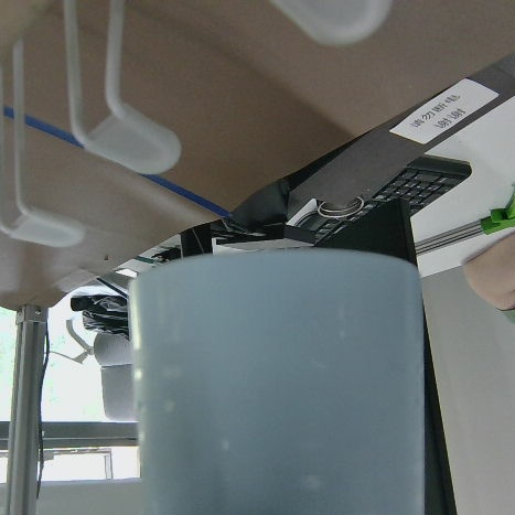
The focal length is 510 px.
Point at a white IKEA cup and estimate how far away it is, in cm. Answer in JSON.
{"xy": [279, 358], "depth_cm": 11.5}
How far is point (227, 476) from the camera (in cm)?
11.6
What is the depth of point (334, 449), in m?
0.12
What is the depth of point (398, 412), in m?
0.12
